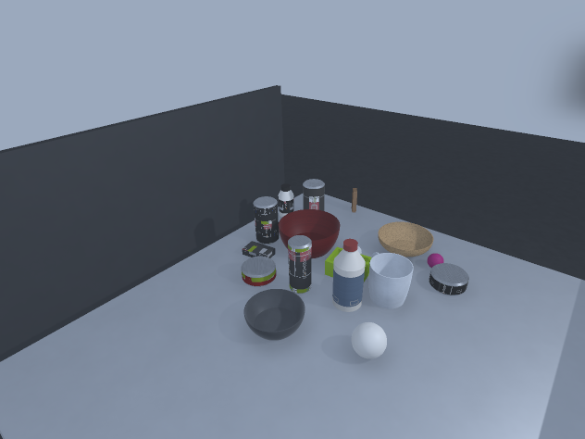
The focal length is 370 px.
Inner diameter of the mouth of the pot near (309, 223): 163 millimetres
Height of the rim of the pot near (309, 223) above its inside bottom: 66 millimetres
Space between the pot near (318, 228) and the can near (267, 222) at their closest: 10 millimetres
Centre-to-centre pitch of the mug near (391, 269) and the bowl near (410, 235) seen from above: 209 millimetres
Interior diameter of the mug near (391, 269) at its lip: 89 millimetres
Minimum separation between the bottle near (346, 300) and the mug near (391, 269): 16 millimetres
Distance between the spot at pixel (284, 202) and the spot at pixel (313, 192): 109 millimetres
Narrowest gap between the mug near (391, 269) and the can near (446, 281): 71 millimetres
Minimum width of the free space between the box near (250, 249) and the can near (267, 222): 21 millimetres
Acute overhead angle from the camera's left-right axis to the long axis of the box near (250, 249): 30 deg
